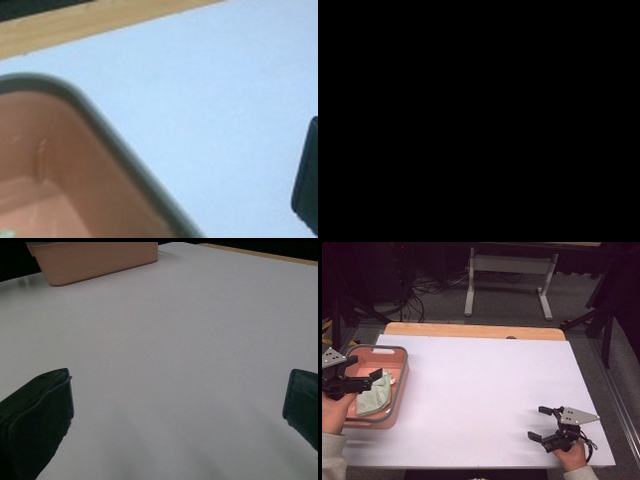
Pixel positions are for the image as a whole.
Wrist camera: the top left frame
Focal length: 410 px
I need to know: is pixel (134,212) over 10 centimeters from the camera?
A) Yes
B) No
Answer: A) Yes
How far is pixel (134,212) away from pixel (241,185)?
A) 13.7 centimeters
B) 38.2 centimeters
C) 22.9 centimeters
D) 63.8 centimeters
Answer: A) 13.7 centimeters
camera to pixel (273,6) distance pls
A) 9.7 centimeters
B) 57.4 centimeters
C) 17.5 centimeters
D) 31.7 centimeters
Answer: B) 57.4 centimeters
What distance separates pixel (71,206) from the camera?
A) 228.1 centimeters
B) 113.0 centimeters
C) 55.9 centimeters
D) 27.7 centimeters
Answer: D) 27.7 centimeters
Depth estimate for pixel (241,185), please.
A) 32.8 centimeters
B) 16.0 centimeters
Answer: A) 32.8 centimeters
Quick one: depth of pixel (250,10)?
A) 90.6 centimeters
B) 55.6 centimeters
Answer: B) 55.6 centimeters
